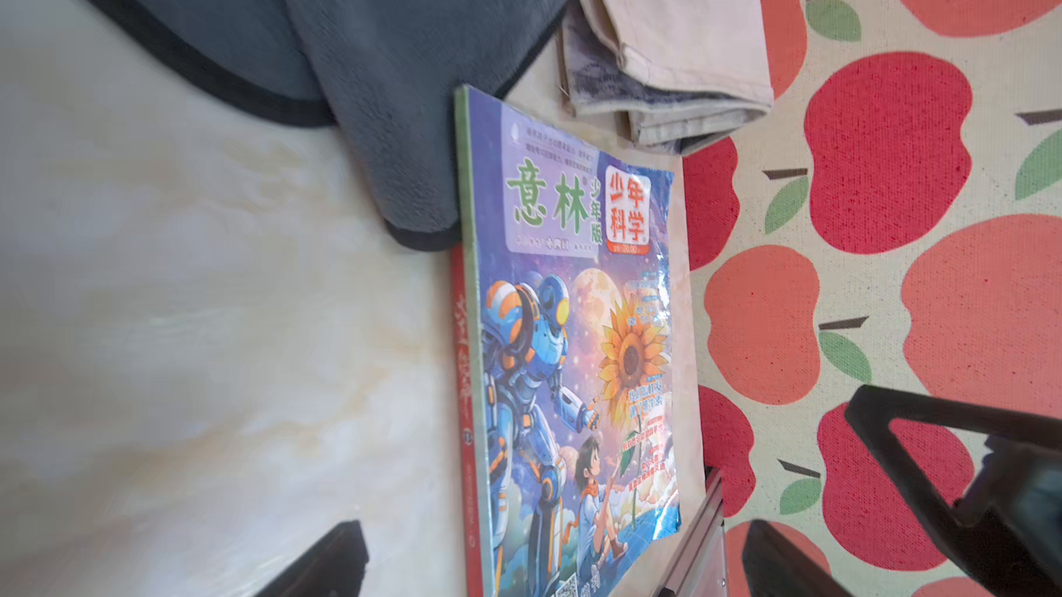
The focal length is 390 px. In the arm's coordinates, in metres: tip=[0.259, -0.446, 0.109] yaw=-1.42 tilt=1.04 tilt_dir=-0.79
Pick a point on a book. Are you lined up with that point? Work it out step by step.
Book: pixel (559, 260)
Going straight down, the gripper lands at: (354, 467)
Offset right in the image ≈ 0.096 m
Offset up in the image ≈ 0.088 m
Image right, in the arm's axes = (cos(yaw), sin(yaw)) = (cos(-1.42), sin(-1.42)) = (0.150, -0.989)
Image up, in the arm's axes = (-sin(yaw), cos(yaw)) = (0.989, 0.150)
Move = offset right · image right + offset up · image up = 0.096 · (0.150, -0.989) + 0.088 · (0.989, 0.150) = (0.101, -0.082) m
New position = tip + move = (0.259, -0.446) + (0.101, -0.082) = (0.360, -0.528) m
Length of the move = √(0.101² + (-0.082)²) = 0.130 m
Lined up (within 0.02 m)? 0.130 ≥ 0.02, so no
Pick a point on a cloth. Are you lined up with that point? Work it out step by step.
Cloth: pixel (691, 87)
Going straight down, the gripper lands at: (354, 467)
Offset right in the image ≈ 0.178 m
Offset up in the image ≈ 0.204 m
Image right, in the arm's axes = (cos(yaw), sin(yaw)) = (cos(-1.42), sin(-1.42)) = (0.150, -0.989)
Image up, in the arm's axes = (-sin(yaw), cos(yaw)) = (0.989, 0.150)
Move = offset right · image right + offset up · image up = 0.178 · (0.150, -0.989) + 0.204 · (0.989, 0.150) = (0.228, -0.145) m
New position = tip + move = (0.259, -0.446) + (0.228, -0.145) = (0.487, -0.591) m
Length of the move = √(0.228² + (-0.145)²) = 0.270 m
Lined up (within 0.02 m)? 0.270 ≥ 0.02, so no
